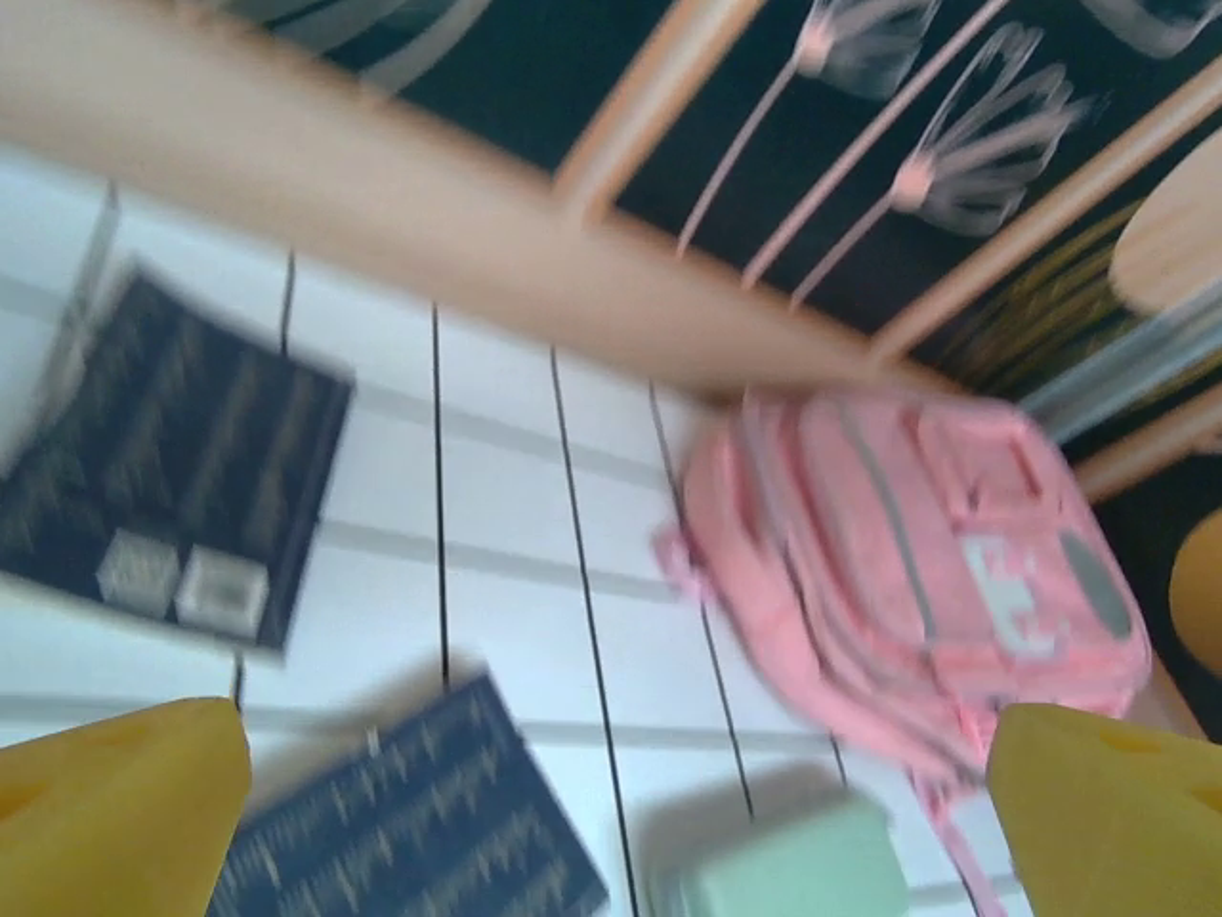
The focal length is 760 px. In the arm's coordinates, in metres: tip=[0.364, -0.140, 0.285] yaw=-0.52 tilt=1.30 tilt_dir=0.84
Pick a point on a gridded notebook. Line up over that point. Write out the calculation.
Gridded notebook: pixel (163, 501)
Where the gripper would land: below the picture
Offset right in the picture ≈ -0.068 m
Offset up in the picture ≈ 0.183 m
Picture right, in the arm's axes = (cos(yaw), sin(yaw)) = (cos(-0.52), sin(-0.52)) = (0.868, -0.497)
Picture up, in the arm's axes = (-sin(yaw), cos(yaw)) = (0.497, 0.868)
Move = offset right × picture right + offset up × picture up = -0.068 × (0.868, -0.497) + 0.183 × (0.497, 0.868) = (0.032, 0.193) m
New position = tip + move = (0.364, -0.140) + (0.032, 0.193) = (0.396, 0.053) m
Length of the move = √(0.032² + 0.193²) = 0.196 m
Lined up to begin with (within 0.02 m)? 0.196 ≥ 0.02, so no
